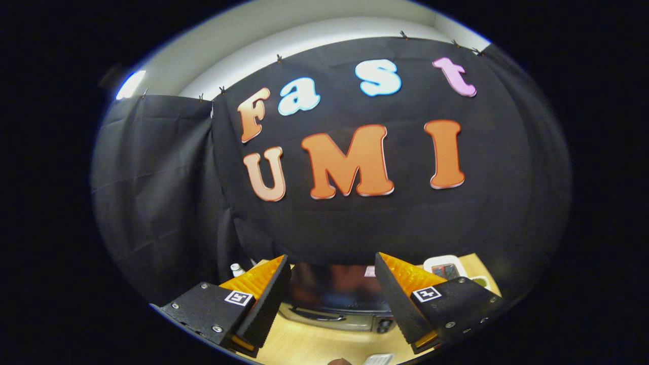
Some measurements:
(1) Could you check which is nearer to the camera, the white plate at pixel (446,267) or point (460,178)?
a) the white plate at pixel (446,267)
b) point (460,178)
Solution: a
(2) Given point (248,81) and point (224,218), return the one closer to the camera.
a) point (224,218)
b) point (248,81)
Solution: b
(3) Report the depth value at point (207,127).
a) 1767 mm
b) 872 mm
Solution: b
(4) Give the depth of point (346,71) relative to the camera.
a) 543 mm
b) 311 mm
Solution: a
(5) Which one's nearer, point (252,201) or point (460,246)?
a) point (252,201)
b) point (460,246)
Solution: b
